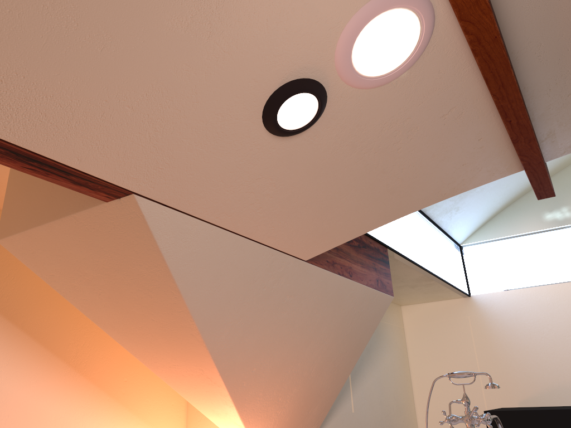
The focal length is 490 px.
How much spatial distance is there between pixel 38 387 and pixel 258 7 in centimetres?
221

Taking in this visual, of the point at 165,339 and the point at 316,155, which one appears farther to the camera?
the point at 165,339

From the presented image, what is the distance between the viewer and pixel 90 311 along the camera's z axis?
220 centimetres

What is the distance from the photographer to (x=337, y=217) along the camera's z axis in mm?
2285

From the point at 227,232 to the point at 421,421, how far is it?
4.38 meters

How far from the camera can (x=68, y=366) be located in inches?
107

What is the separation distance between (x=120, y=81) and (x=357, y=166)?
1065 mm

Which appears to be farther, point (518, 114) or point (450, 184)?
point (450, 184)

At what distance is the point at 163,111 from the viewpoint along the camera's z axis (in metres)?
1.42

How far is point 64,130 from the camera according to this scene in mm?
1311

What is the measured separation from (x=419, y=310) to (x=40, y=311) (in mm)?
4251

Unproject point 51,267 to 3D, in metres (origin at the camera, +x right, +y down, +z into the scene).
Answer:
(-0.96, 0.14, 2.01)

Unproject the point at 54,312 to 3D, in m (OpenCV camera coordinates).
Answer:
(-1.27, 0.43, 2.71)

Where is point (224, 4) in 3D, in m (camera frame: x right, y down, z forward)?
(-0.16, -0.59, 1.27)

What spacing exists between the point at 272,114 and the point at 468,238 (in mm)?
4635

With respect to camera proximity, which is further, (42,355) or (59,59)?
(42,355)

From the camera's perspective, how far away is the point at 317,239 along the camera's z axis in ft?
7.69

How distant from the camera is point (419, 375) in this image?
556 centimetres

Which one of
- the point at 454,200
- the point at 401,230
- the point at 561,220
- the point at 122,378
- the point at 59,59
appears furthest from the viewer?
the point at 561,220

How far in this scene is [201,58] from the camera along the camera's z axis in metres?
1.35

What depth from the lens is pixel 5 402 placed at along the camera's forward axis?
2.39 m

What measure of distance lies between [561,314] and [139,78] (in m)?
4.97

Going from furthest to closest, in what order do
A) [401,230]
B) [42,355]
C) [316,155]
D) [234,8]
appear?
[401,230] → [42,355] → [316,155] → [234,8]
